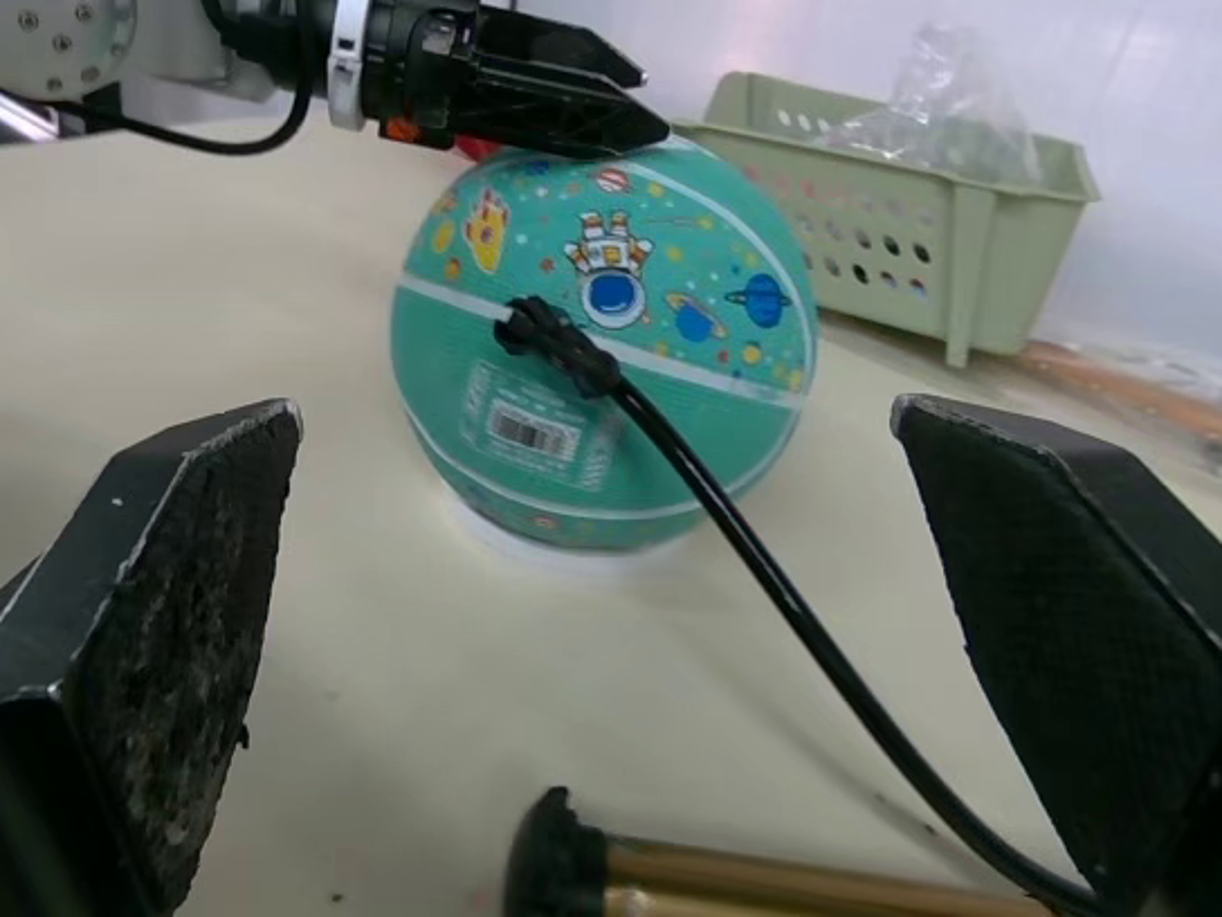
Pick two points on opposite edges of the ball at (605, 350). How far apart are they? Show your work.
Real size ~ 14.1 cm
Edges: (589, 163), (622, 548)
Apparent size = sqrt((622 - 589)**2 + (548 - 163)**2) = 386 px
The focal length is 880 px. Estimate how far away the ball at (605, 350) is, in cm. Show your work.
Distance = focal length * real size / apparent size = 880 * 14.1 / 386 = 32.1 cm
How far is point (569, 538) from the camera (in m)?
0.331
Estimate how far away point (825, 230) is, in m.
0.539
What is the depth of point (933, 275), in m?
0.521
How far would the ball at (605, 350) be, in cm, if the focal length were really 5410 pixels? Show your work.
Distance = focal length * real size / apparent size = 5410 * 14.1 / 386 = 197.6 cm
